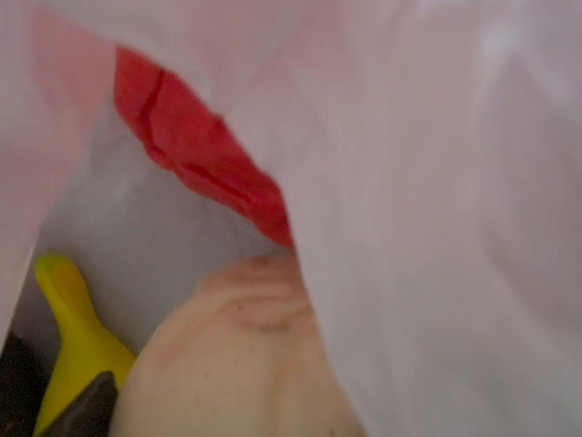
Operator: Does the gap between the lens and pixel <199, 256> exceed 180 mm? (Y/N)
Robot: N.
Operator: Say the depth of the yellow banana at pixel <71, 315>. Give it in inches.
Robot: Somewhere near 5.2 in.
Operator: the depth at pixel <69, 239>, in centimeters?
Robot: Estimated at 14.0 cm.
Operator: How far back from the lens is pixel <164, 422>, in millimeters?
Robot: Pixel <164, 422> sits about 71 mm away.
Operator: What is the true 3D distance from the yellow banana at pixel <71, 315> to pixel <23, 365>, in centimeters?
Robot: That's roughly 3.3 cm.
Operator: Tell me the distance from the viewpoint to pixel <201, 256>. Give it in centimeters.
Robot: Maybe 13.4 cm.
